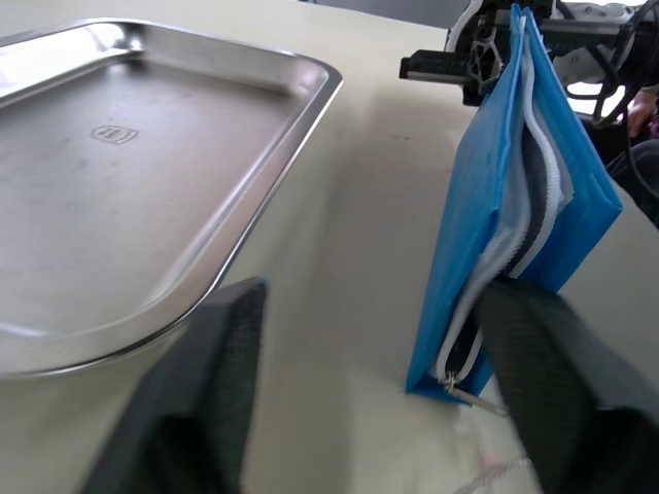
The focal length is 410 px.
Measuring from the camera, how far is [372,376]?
148 millimetres

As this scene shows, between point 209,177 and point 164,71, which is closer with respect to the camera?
point 209,177

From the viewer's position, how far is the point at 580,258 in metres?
0.09

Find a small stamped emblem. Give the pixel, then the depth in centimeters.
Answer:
[114, 135], 24.7 centimeters

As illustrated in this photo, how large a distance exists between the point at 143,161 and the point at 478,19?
0.22 m

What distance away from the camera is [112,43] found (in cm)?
33.0

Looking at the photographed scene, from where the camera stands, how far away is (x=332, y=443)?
0.13 m

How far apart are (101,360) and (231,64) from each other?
0.960ft

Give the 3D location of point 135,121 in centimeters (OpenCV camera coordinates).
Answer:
(-12.9, -8.2, 26.5)

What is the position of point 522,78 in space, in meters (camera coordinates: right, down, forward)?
(0.062, -0.054, 0.130)

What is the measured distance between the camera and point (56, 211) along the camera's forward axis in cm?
18.9

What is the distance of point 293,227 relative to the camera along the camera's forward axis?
209mm

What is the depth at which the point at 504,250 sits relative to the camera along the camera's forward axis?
0.09 metres

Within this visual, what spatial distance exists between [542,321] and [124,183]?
207 millimetres

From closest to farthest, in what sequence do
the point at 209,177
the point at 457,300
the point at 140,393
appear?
the point at 140,393
the point at 457,300
the point at 209,177

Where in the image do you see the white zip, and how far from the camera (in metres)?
(467, 297), 0.094 metres

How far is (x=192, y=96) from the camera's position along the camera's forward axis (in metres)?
0.31

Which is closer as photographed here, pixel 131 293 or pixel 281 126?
pixel 131 293

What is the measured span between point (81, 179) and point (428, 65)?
0.21 metres
